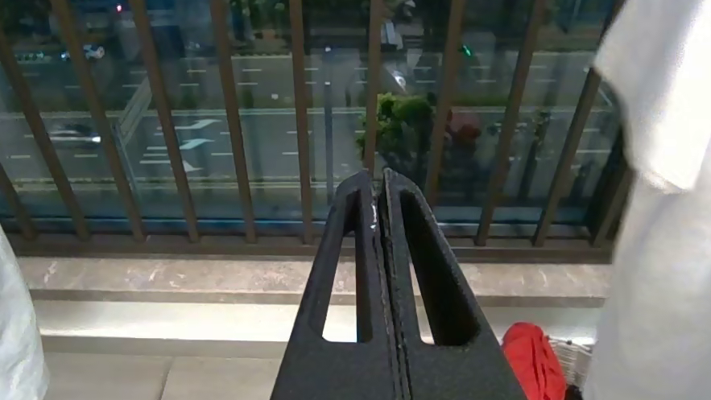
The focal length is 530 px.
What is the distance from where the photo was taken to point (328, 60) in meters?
0.921

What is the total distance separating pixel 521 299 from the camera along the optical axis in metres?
1.098

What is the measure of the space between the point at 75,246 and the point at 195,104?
0.461 metres

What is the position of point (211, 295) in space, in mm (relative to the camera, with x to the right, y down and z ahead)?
(-307, 203, 1100)

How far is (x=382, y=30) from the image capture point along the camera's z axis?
886 millimetres

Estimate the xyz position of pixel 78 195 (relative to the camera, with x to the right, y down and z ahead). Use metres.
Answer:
(-0.604, -0.009, 1.111)

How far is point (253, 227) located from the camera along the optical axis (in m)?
1.133

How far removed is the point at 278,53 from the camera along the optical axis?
2.986 feet

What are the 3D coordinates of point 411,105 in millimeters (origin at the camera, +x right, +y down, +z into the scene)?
(102, -176, 976)

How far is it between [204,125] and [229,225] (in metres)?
0.253

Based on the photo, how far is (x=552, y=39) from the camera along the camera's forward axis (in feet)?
2.941

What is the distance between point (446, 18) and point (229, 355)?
87.9 cm

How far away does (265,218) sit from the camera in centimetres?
115.4

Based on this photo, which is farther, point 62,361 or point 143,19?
point 62,361

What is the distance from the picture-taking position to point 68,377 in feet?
3.870

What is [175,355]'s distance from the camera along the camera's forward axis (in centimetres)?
122.7

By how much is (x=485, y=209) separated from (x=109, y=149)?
2.527 feet

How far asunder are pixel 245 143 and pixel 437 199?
41.3 centimetres

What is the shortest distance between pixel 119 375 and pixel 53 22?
2.570 ft

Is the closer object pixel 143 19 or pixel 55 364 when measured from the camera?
pixel 143 19
